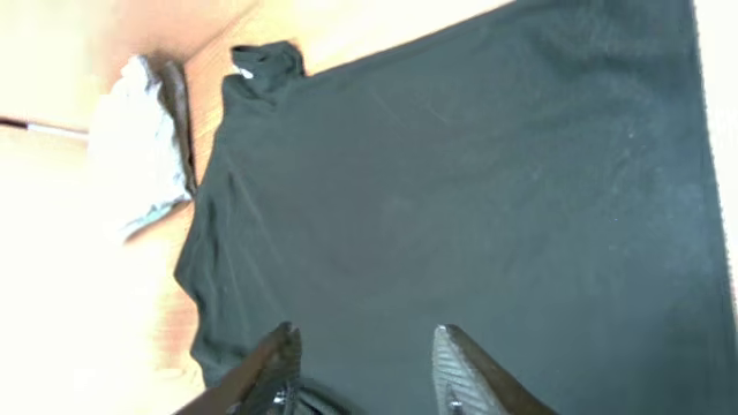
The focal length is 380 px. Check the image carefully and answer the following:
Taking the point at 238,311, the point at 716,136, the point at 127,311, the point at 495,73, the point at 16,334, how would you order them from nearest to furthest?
1. the point at 716,136
2. the point at 495,73
3. the point at 238,311
4. the point at 127,311
5. the point at 16,334

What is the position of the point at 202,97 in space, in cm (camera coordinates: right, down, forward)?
(-28.6, -19.0, 65.0)

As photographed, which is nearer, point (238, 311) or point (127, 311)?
point (238, 311)

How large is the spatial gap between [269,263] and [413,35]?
0.329m

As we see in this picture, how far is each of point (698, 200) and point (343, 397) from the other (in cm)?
35.7

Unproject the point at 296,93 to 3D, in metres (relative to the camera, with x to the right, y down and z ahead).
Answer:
(-0.090, -0.147, 0.489)

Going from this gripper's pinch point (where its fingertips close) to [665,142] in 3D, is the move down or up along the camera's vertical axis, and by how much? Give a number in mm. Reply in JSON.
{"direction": "up", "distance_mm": 80}

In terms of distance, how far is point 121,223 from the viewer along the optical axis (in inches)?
25.94

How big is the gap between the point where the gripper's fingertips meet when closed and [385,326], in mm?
297

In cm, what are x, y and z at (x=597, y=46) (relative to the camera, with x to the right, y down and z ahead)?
(18.3, -12.6, 29.3)

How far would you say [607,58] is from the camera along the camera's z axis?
0.288 meters

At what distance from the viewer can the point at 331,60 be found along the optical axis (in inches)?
18.50

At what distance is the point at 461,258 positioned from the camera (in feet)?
1.113

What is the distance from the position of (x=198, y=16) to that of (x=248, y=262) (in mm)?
407

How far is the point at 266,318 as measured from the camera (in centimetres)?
48.4

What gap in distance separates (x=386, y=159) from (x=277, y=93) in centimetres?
21.0

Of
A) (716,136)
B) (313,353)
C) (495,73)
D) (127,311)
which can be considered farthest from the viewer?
(127,311)

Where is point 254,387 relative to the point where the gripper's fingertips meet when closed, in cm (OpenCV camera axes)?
(-1.9, -0.4, -3.2)

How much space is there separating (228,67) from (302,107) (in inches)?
8.27

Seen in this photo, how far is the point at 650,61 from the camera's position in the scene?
0.890ft

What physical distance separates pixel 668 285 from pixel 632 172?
3.20 inches

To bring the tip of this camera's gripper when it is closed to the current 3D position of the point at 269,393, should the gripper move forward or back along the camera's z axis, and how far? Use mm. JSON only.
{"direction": "back", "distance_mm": 24}

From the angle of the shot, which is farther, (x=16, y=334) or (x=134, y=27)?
(x=16, y=334)

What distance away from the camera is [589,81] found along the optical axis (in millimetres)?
294

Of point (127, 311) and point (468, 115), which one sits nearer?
point (468, 115)

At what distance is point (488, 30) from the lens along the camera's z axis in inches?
13.74

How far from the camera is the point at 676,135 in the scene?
0.258m
